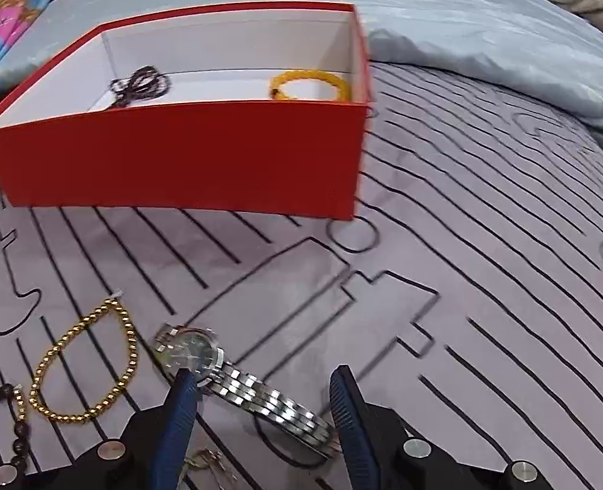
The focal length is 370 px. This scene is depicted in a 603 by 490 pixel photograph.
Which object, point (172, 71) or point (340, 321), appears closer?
point (340, 321)

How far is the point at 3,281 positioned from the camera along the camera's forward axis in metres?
0.163

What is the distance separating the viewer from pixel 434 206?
0.639ft

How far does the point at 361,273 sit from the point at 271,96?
0.546ft

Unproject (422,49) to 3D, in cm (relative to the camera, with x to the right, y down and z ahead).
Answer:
(11.3, -18.0, 29.6)

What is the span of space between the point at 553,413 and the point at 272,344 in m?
0.129

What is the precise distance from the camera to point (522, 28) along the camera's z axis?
15.56 inches

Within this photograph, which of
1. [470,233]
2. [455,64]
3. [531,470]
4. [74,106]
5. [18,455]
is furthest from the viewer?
[455,64]

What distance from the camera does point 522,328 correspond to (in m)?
0.149

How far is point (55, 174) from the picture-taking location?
0.577 ft

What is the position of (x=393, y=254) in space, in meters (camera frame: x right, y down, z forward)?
(0.044, 0.004, 0.174)

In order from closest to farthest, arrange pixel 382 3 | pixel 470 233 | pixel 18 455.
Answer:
pixel 18 455 < pixel 470 233 < pixel 382 3

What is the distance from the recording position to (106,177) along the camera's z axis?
0.176 metres

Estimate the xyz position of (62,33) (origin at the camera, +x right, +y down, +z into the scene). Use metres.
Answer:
(-0.298, -0.291, 0.356)

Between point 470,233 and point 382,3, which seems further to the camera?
point 382,3

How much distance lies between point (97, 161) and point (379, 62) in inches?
10.44

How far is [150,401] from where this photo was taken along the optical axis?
0.129 m

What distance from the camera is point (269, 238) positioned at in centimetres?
18.0

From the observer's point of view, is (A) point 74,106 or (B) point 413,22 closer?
(A) point 74,106

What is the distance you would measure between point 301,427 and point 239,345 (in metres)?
0.042

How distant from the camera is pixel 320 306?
0.514 feet

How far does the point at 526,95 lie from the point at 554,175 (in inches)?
5.67

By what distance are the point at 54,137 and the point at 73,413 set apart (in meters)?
0.134
